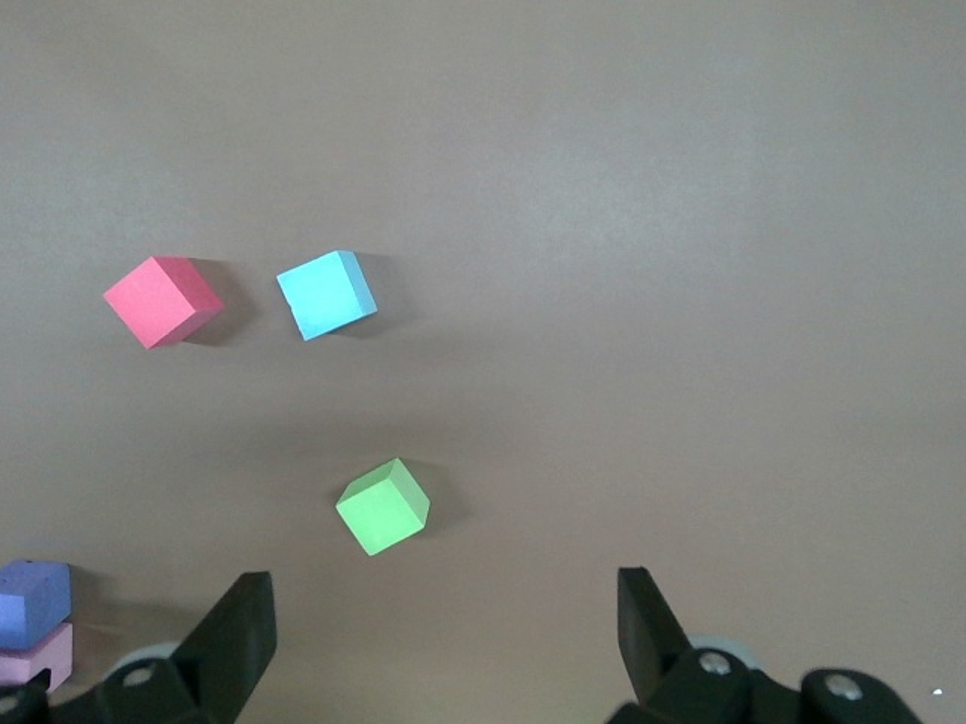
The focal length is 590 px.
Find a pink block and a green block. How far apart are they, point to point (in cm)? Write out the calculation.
Pink block: pixel (162, 300), depth ≈ 50.4 cm
Green block: pixel (384, 506), depth ≈ 53.2 cm
Offset across the image ≈ 26.3 cm
Depth offset = 53.2 - 50.4 = 2.8 cm
Total distance = √(offset across the image² + depth offset²) = √(26.3² + 2.8²) = 26.4 cm
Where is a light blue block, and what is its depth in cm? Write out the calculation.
Pixel: (326, 293)
Edge pixels: (291, 308), (363, 278)
Apparent size = √((363 - 291)² + (308 - 278)²) = 78 px
True size ≈ 6.8 cm
Depth = focal length · true size / apparent size = 590 · 6.8 / 78 = 51.4 cm
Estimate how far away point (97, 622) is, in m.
0.625
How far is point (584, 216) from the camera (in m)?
0.545
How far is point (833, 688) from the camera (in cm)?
9.5
